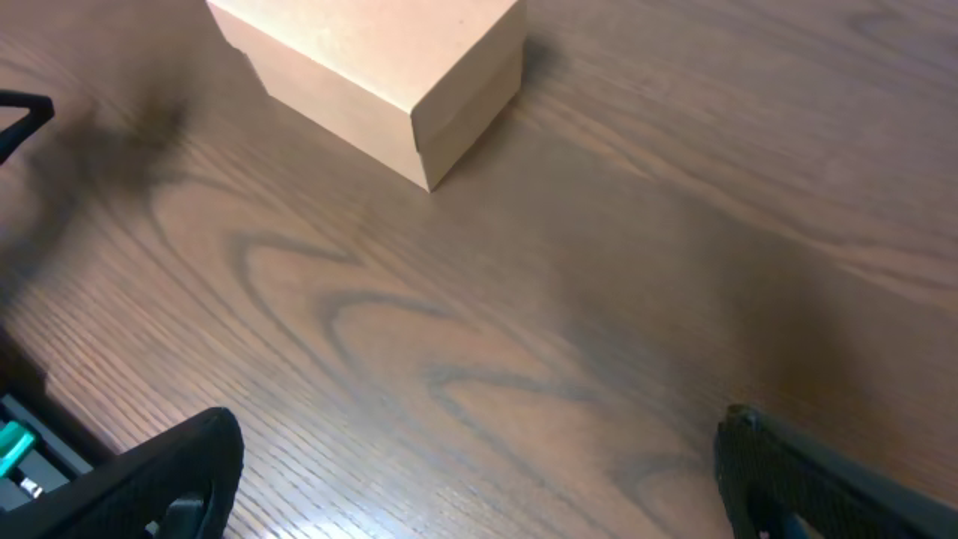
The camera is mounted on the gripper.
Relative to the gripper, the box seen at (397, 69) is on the left.
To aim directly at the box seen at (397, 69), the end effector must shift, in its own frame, up.
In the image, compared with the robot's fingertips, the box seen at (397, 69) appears higher.
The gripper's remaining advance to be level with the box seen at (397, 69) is 268 millimetres.
